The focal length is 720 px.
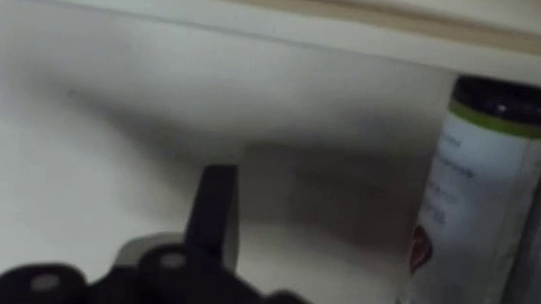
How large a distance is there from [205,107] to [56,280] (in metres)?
0.07

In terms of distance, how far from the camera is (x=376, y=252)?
18.5 centimetres

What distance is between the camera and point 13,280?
0.11m

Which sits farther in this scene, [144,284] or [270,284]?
[270,284]

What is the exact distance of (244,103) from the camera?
0.17 metres

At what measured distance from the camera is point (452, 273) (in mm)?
158

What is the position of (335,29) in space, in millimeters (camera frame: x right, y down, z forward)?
(13, -25, 146)

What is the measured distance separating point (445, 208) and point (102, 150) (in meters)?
0.08

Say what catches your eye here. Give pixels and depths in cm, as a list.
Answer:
- green-banded bottle (478, 208): 15.3 cm

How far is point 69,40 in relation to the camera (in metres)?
0.16

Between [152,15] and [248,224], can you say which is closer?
[152,15]

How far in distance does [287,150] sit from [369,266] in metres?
0.04

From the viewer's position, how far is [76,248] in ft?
0.59

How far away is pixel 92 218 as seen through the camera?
0.18m

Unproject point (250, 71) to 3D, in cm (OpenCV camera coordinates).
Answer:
(-0.5, -1.8, 16.4)

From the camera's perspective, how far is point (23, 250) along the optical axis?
0.584ft

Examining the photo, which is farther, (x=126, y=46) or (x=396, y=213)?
(x=396, y=213)

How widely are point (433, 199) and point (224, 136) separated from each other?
0.166ft
